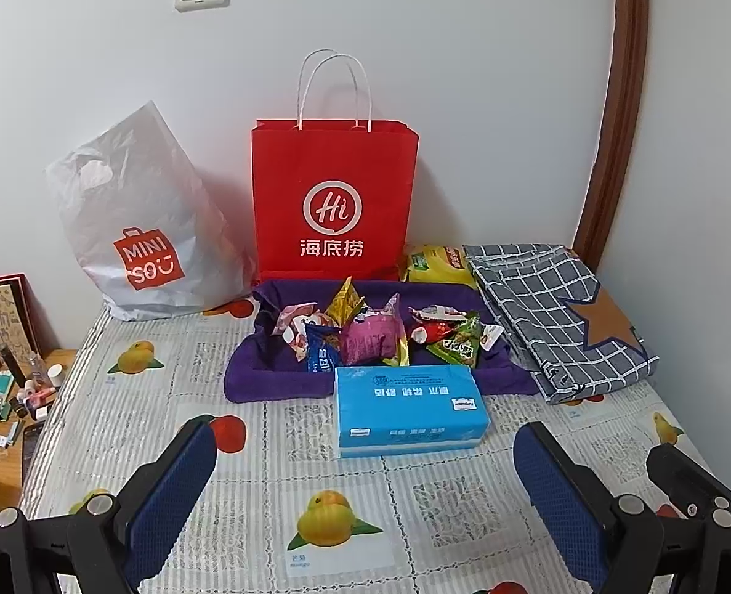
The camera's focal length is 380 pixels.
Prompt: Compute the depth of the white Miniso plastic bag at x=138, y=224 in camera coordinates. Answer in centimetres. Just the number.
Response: 43.5

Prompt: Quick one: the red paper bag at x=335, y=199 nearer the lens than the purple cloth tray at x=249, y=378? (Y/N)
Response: N.

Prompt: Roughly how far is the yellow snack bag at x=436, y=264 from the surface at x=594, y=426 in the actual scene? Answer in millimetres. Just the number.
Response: 373

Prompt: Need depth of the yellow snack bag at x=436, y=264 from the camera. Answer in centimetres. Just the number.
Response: 65.1

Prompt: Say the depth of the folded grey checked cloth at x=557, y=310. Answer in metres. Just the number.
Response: 0.596

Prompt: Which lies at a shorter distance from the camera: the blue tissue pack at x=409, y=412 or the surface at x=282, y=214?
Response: blue tissue pack at x=409, y=412

